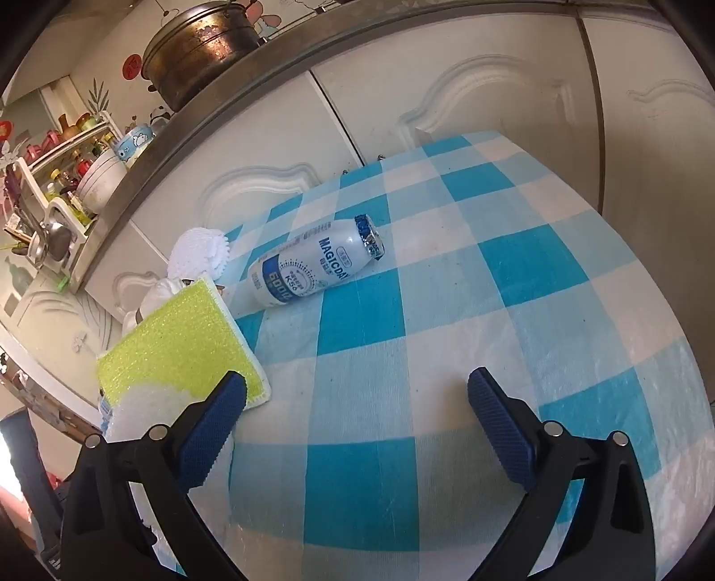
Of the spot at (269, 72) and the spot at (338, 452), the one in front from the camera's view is the spot at (338, 452).
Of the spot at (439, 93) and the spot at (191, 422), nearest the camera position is the spot at (191, 422).
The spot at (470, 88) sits 257 millimetres from the camera.
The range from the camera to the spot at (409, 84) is 261 millimetres.
